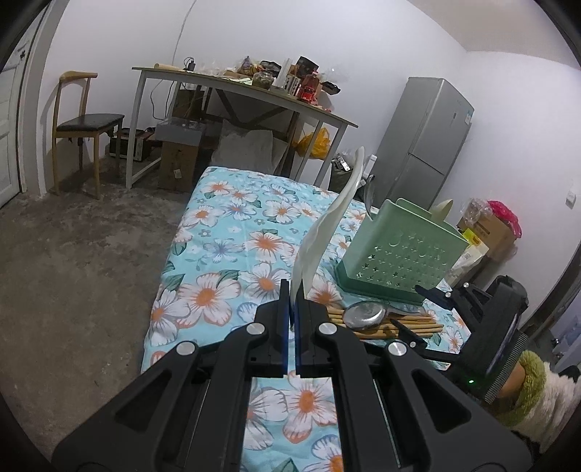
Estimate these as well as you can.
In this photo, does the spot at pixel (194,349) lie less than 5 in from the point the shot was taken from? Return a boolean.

true

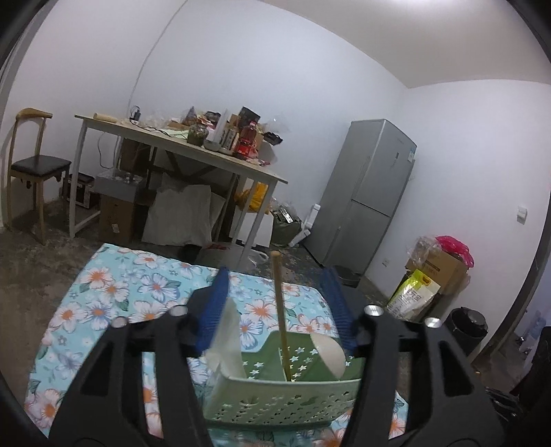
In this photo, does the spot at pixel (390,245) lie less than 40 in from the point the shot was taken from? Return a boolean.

false

